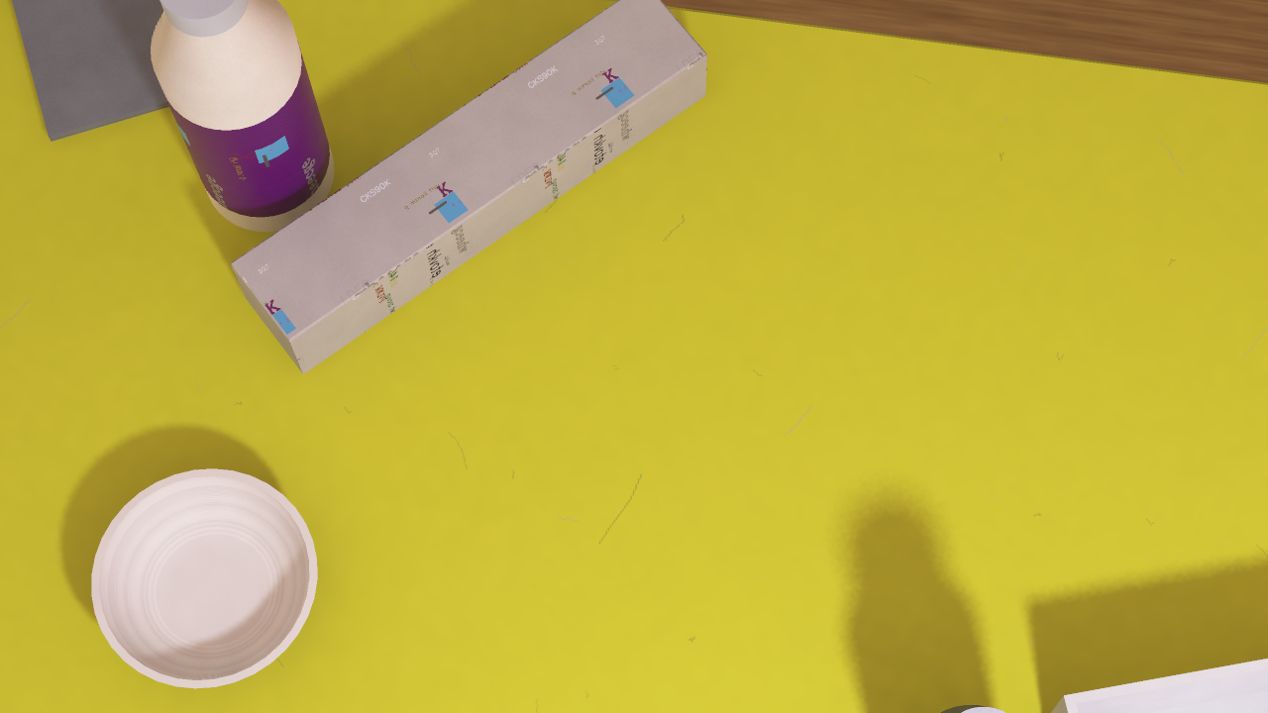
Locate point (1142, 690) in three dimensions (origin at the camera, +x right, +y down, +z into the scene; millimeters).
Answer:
(179, 118, 848)

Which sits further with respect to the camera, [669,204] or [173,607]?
[669,204]

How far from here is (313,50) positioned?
99.4 cm

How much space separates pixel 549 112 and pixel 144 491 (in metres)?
0.21

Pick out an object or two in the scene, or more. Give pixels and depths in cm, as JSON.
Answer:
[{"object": "bowl", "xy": [204, 578], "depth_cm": 91.2}]

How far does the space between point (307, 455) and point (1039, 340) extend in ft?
0.95

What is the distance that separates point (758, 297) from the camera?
3.130 ft

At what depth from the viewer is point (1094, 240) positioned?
961mm

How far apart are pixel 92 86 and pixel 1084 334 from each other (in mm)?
413

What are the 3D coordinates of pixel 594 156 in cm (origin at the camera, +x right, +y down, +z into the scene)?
(-1.6, -8.0, 95.9)

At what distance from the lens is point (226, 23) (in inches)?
32.66

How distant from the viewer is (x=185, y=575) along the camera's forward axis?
2.995ft

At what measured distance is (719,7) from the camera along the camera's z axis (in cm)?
199.8

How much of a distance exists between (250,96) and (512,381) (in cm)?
15.9

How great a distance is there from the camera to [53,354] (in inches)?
37.35

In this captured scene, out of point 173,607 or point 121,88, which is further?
point 121,88

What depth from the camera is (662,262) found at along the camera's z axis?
0.96 metres
